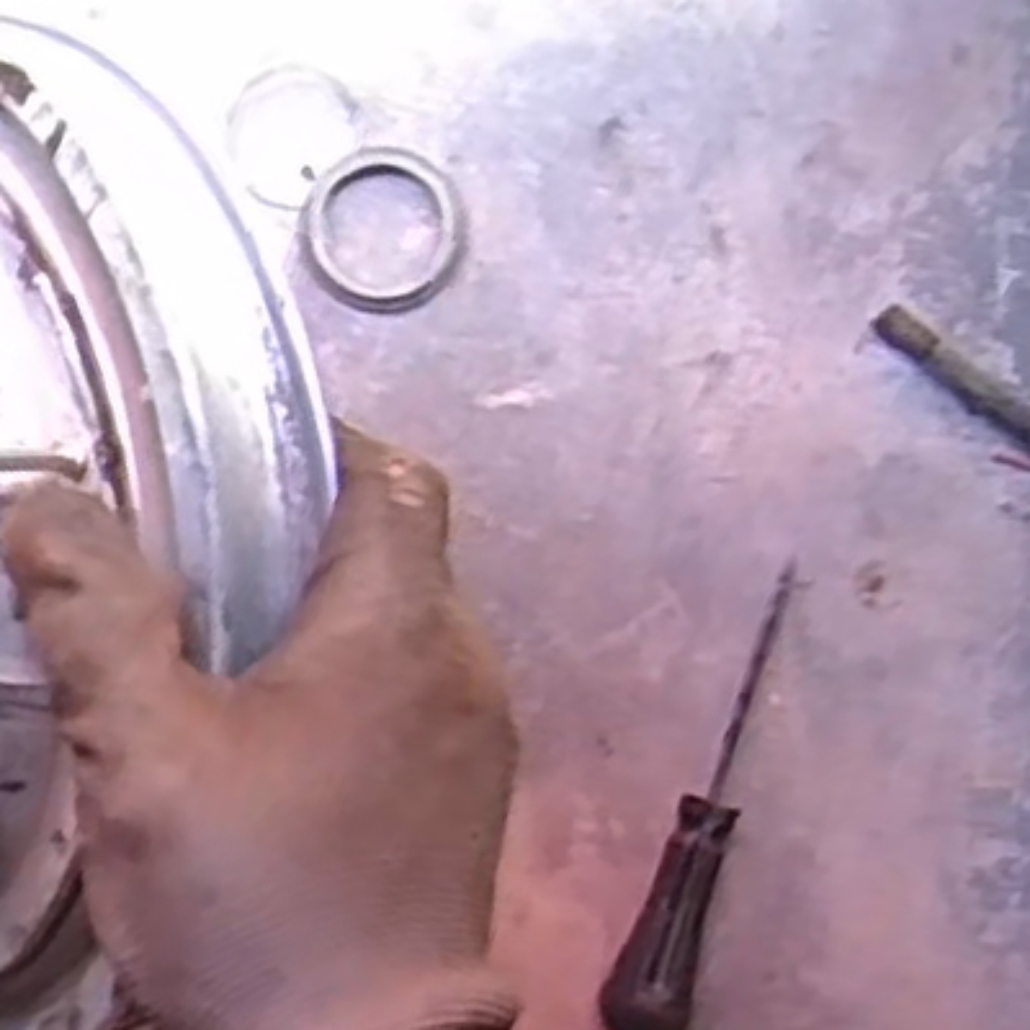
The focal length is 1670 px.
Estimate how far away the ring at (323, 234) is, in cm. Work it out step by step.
Edges: (381, 146), (381, 313)
Physical span: about 5.2 cm
Span in the image = 313 - 146 = 167 px
Depth = focal length * physical span / span in the image = 1670 * 5.2 / 167 = 52.0 cm
